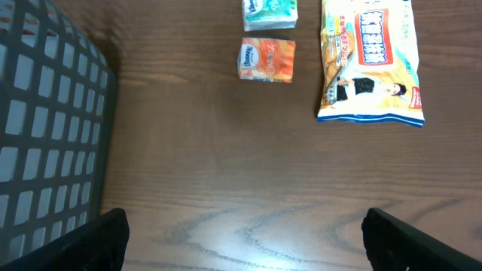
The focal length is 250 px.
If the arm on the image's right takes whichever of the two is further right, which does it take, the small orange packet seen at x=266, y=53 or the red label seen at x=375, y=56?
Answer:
The red label
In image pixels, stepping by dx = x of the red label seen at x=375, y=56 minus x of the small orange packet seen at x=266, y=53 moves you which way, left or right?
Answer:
Right
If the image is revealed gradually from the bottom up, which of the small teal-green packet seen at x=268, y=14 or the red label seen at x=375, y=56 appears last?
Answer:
The small teal-green packet
